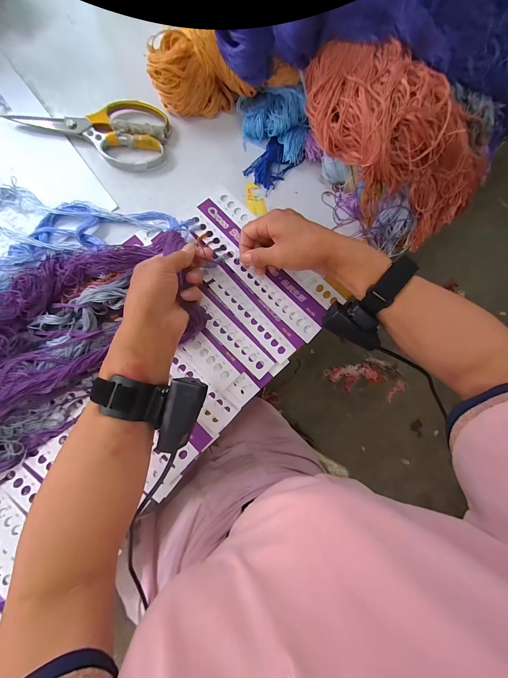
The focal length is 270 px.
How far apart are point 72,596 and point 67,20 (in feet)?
2.316

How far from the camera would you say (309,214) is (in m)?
0.393

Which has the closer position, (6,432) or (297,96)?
(6,432)

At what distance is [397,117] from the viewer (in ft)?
0.948

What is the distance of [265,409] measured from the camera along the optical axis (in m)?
0.472

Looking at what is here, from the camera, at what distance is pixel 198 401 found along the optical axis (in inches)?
9.95

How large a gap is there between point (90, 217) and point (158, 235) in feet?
0.306

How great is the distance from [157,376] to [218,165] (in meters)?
0.323

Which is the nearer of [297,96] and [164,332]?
[164,332]

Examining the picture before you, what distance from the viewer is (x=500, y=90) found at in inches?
12.20

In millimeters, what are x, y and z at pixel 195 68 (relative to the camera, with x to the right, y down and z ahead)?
(-75, -350, 344)

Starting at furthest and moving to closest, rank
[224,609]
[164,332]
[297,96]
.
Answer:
[297,96], [164,332], [224,609]

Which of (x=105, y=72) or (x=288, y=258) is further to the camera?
(x=105, y=72)

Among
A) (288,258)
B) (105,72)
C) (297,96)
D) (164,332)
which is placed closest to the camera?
(164,332)

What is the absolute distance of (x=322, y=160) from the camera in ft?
1.263

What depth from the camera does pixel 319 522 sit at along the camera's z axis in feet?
0.674

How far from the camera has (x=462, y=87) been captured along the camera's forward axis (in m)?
0.298

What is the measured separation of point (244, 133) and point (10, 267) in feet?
1.214

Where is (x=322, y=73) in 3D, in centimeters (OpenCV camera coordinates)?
(7.9, -30.8, 30.8)

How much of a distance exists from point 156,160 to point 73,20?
25.7 cm

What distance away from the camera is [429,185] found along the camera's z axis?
334 millimetres

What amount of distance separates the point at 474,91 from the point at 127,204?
17.46 inches

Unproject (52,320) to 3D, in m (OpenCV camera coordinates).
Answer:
(-0.250, -0.023, 0.329)
